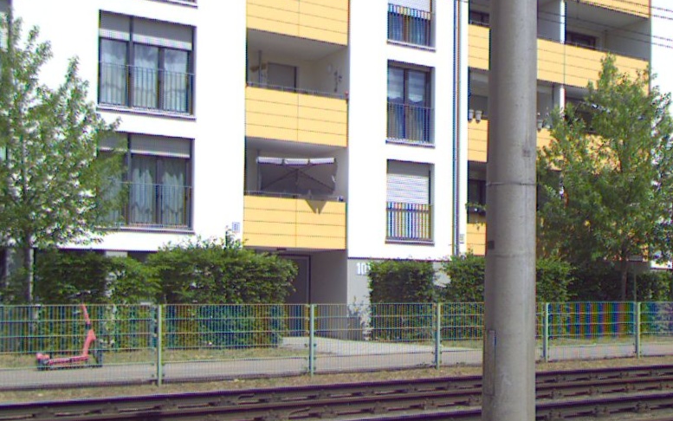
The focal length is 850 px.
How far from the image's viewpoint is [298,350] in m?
16.2

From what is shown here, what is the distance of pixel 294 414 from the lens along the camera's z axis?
32.2ft

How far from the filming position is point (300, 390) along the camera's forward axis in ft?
39.4

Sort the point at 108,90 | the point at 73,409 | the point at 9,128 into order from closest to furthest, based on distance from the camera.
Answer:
the point at 73,409 → the point at 9,128 → the point at 108,90

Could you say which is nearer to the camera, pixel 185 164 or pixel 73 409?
pixel 73 409

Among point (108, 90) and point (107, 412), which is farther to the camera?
point (108, 90)

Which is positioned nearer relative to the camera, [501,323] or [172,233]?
[501,323]

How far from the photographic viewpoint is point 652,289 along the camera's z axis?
1052 inches

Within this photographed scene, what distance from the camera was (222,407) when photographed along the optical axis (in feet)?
31.9

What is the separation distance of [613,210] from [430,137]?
560 centimetres

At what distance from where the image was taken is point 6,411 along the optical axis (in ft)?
32.9

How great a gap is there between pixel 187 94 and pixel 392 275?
22.1 ft

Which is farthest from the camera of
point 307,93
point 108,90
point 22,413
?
point 307,93

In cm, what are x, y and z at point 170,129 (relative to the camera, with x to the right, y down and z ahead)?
(-410, -190, 2142)

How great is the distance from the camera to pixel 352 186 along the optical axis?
2369 cm

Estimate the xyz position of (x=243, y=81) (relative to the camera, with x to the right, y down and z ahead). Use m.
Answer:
(-2.39, -3.16, 22.36)

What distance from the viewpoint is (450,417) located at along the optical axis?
30.8 feet

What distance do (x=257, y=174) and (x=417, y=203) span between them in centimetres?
482

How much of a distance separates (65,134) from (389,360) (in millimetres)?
8566

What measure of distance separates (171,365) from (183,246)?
5024 millimetres

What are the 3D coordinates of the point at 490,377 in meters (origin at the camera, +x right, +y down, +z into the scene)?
(1.01, 1.05, 5.51)

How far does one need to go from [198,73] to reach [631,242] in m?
12.6

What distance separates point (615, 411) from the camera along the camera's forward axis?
1029cm
